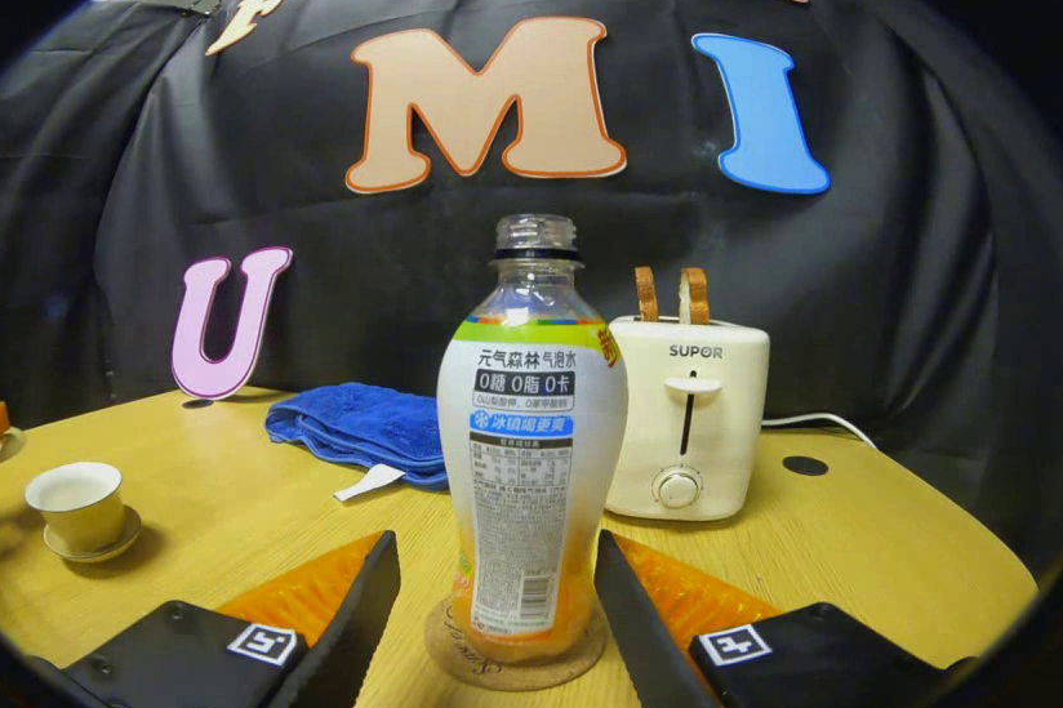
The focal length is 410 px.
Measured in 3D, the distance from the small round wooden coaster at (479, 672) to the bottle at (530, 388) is 0.162 metres.
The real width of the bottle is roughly 0.056 metres.
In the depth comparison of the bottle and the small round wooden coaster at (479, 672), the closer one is the bottle.
